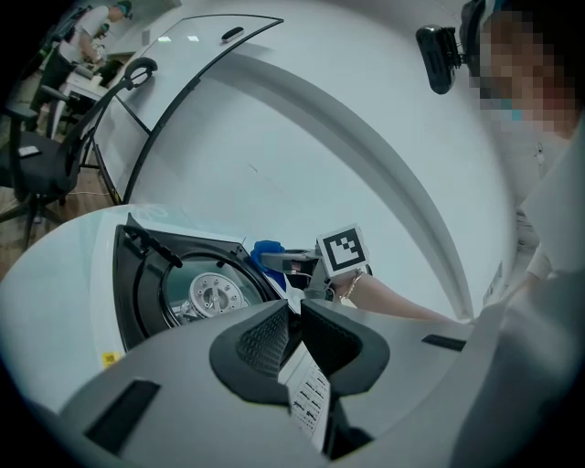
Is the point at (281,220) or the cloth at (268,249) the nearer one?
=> The cloth at (268,249) is closer.
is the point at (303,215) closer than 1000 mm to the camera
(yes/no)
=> Yes
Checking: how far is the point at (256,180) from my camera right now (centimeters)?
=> 69.3 cm.
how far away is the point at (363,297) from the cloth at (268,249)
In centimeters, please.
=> Around 19.3 cm, point to point.
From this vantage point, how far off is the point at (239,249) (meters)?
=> Roughly 0.255 m from the viewpoint.
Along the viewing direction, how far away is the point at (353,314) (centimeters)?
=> 7.6 cm, roughly.
